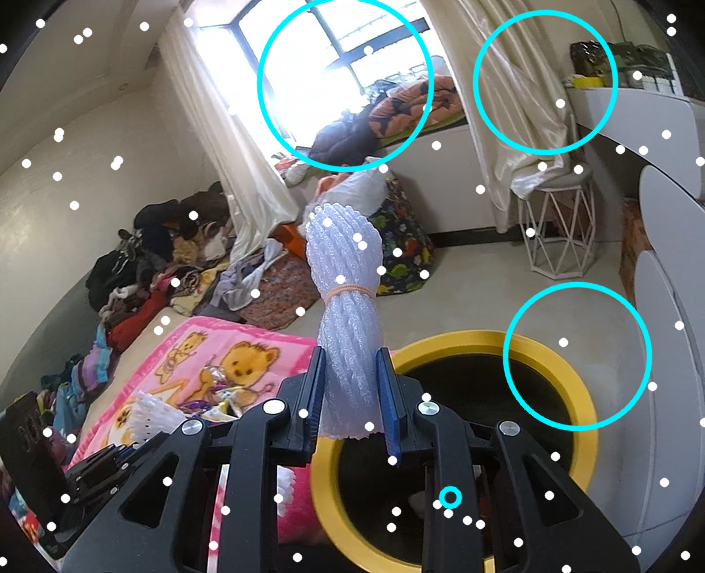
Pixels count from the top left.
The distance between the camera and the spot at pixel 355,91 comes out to 176 centimeters.
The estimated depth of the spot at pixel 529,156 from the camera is 82 centimeters.
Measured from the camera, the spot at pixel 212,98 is 133 centimeters away.
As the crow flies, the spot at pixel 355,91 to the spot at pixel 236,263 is 163 centimeters.
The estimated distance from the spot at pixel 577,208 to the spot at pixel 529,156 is 30 centimeters.
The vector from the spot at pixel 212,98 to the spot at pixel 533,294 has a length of 219 centimeters.
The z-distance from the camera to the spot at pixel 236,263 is 157 centimeters.
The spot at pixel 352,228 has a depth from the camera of 16 centimeters.
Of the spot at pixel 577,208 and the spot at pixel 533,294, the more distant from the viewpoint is the spot at pixel 533,294.
